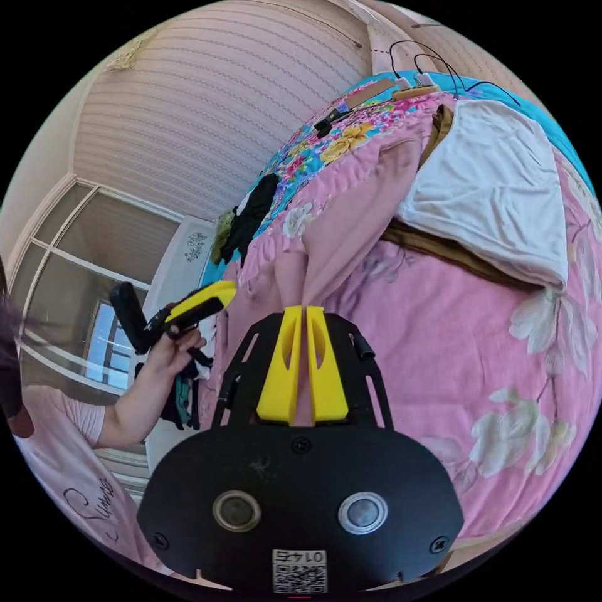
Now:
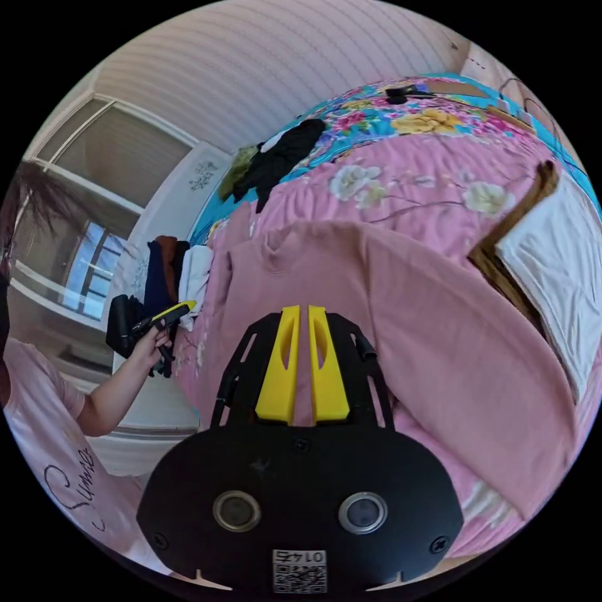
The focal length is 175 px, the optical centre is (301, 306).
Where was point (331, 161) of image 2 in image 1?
[284, 209]
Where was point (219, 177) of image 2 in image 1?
[209, 244]
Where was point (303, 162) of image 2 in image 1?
[267, 216]
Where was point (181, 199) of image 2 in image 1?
[181, 270]
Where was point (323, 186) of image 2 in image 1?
[279, 231]
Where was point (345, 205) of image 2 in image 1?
[293, 241]
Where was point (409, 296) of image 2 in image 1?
[341, 287]
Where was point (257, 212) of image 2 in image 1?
[241, 267]
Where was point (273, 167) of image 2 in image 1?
[247, 227]
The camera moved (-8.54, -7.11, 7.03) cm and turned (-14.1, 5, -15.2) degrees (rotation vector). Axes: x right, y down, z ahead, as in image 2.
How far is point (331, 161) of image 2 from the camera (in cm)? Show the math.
Match in image 1: (284, 209)
Lens distortion: too large to triangulate
Depth ≈ 41.9 cm
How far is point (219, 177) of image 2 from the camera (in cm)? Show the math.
Match in image 1: (209, 244)
Lens distortion: too large to triangulate
Depth ≈ 127.2 cm
